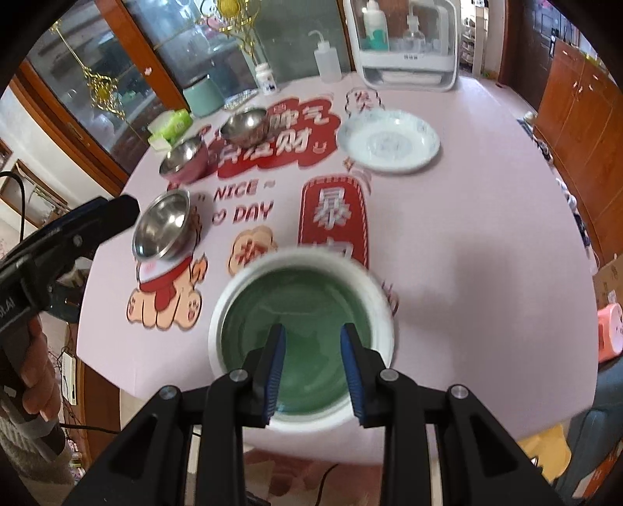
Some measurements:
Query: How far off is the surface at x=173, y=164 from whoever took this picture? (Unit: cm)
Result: 43.3 centimeters.
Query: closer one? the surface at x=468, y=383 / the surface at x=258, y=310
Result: The surface at x=468, y=383.
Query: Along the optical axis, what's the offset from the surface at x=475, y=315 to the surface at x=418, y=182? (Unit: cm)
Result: 8.9 centimeters.
